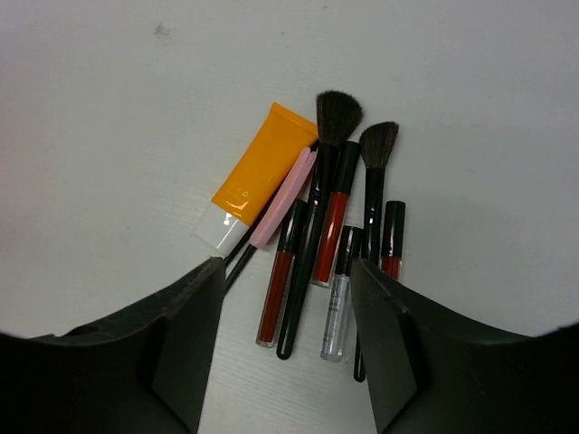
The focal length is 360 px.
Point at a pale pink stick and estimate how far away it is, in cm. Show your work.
Pixel: (285, 199)
Opposite edges: (255, 247), (312, 151)
Size in the image = sqrt((312 - 255)^2 + (247 - 151)^2) = 112 px
Actual size: about 7.8 cm
Distance = focal length * actual size / size in the image = 360 * 7.8 / 112 = 25.1 cm
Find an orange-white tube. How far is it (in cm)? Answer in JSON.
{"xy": [253, 176], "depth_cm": 25.3}
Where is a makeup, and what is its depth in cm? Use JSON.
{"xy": [312, 240], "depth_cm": 24.5}
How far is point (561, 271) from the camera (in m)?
0.225
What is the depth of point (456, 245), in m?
0.238
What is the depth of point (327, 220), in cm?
24.7
